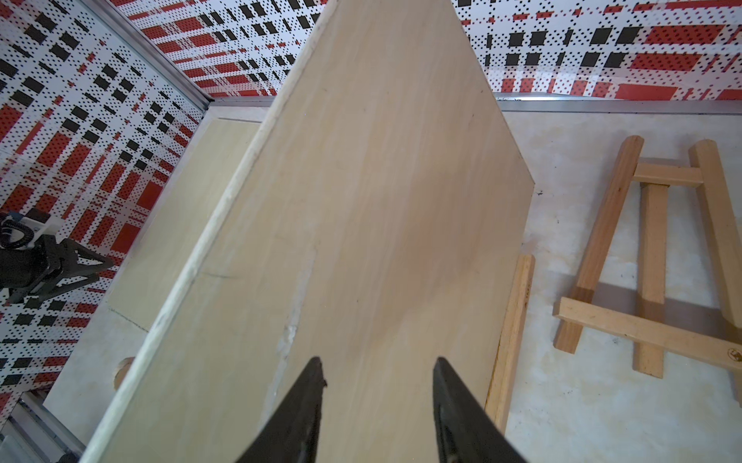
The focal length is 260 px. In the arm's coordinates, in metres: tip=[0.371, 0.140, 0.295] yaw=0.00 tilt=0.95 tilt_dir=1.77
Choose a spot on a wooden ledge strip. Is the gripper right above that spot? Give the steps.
Wooden ledge strip: pixel (511, 341)
Where the gripper would land: (412, 370)
Offset right in the picture ≈ 0.092 m
Offset up in the picture ≈ 0.025 m
Picture right, in the arm's axes = (cos(yaw), sin(yaw)) = (cos(0.00), sin(0.00)) = (1.000, 0.000)
Picture up, in the arm's axes = (-sin(yaw), cos(yaw)) = (0.000, 1.000)
Move = offset right × picture right + offset up × picture up = 0.092 × (1.000, 0.000) + 0.025 × (0.000, 1.000) = (0.092, 0.025) m
New position = tip + move = (0.371, 0.140) + (0.092, 0.025) = (0.463, 0.165) m
Distance to move = √(0.092² + 0.025²) = 0.095 m
Lined up (within 0.02 m)? 0.095 ≥ 0.02, so no
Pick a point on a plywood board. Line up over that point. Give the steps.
Plywood board: pixel (382, 179)
Where the gripper would land: (412, 370)
Offset right in the picture ≈ -0.001 m
Offset up in the picture ≈ 0.094 m
Picture right, in the arm's axes = (cos(yaw), sin(yaw)) = (cos(0.00), sin(0.00)) = (1.000, 0.000)
Picture up, in the arm's axes = (-sin(yaw), cos(yaw)) = (0.000, 1.000)
Move = offset right × picture right + offset up × picture up = -0.001 × (1.000, 0.000) + 0.094 × (0.000, 1.000) = (-0.001, 0.094) m
New position = tip + move = (0.371, 0.140) + (-0.001, 0.094) = (0.370, 0.234) m
Distance to move = √((-0.001)² + 0.094²) = 0.094 m
Lined up before moving (within 0.02 m)? 0.094 ≥ 0.02, so no
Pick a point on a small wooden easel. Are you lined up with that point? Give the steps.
Small wooden easel: pixel (650, 256)
Where the gripper would land: (412, 370)
Offset right in the picture ≈ 0.264 m
Offset up in the picture ≈ 0.111 m
Picture right, in the arm's axes = (cos(yaw), sin(yaw)) = (cos(0.00), sin(0.00)) = (1.000, 0.000)
Picture up, in the arm's axes = (-sin(yaw), cos(yaw)) = (0.000, 1.000)
Move = offset right × picture right + offset up × picture up = 0.264 × (1.000, 0.000) + 0.111 × (0.000, 1.000) = (0.264, 0.111) m
New position = tip + move = (0.371, 0.140) + (0.264, 0.111) = (0.635, 0.251) m
Distance to move = √(0.264² + 0.111²) = 0.286 m
Lined up (within 0.02 m)? 0.286 ≥ 0.02, so no
